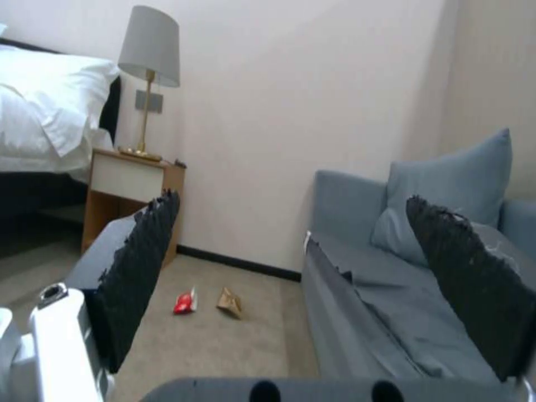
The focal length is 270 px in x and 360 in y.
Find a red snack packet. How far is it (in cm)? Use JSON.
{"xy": [187, 302], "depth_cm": 115.7}
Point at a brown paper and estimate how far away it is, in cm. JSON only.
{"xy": [229, 303], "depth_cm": 120.9}
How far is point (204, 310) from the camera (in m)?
1.22
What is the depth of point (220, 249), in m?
1.82
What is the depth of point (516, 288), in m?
0.07
